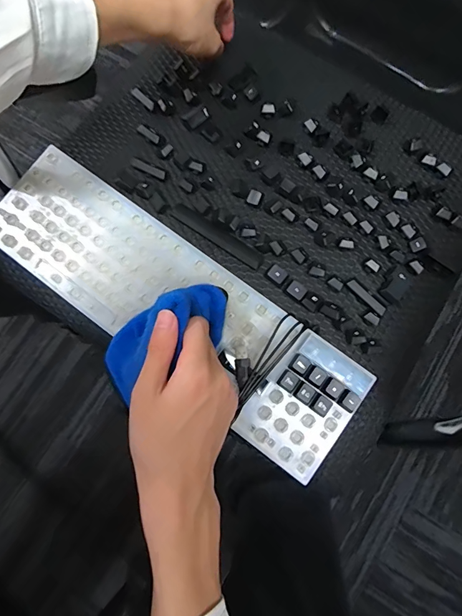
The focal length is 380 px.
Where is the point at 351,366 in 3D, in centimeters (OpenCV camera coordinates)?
(11.7, 5.7, 36.9)

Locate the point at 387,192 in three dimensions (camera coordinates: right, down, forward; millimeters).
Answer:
(182, -134, 432)

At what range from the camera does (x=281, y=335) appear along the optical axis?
1.226 ft

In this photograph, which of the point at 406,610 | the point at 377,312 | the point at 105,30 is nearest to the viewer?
the point at 105,30

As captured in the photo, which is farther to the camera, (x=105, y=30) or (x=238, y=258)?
(x=238, y=258)

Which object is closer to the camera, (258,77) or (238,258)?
(238,258)

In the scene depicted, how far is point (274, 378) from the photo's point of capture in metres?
0.37

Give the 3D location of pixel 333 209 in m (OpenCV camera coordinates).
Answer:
(0.114, -0.109, 0.411)

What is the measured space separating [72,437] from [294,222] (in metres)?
0.72

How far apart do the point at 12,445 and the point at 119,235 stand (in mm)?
680

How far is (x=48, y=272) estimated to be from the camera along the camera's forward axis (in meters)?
0.40

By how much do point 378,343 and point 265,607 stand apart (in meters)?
0.27

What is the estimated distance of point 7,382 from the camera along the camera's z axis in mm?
866

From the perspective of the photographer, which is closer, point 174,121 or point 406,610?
point 174,121

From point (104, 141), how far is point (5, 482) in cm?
76.3

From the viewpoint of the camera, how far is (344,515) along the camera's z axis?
805 mm

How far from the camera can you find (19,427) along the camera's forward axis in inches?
33.35

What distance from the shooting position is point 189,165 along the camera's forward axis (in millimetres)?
421

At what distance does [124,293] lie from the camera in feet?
1.31

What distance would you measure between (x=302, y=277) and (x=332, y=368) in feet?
0.34

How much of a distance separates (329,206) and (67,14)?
0.29 metres

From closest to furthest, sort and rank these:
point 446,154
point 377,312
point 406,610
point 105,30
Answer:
point 105,30 → point 377,312 → point 446,154 → point 406,610

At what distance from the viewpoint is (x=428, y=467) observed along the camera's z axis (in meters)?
0.81
